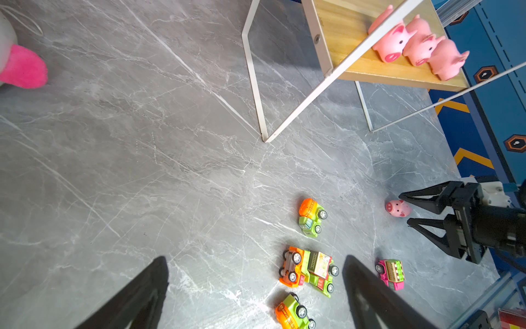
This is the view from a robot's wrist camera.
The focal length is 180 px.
Question: How far must the end effector move forward until its tips are level with the small pink pig near column 446, row 61? Roughly is fine. Don't use digits.
Answer: twenty centimetres

Question: Looking at this frame, should the TCP go left to align with the small pink pig near column 446, row 61? (Y/N)
Answer: N

Question: My hand camera: how far up or down to the small pink pig near column 446, row 61 from my aim? Roughly is fine. Don't use digits.
Answer: up: nine centimetres

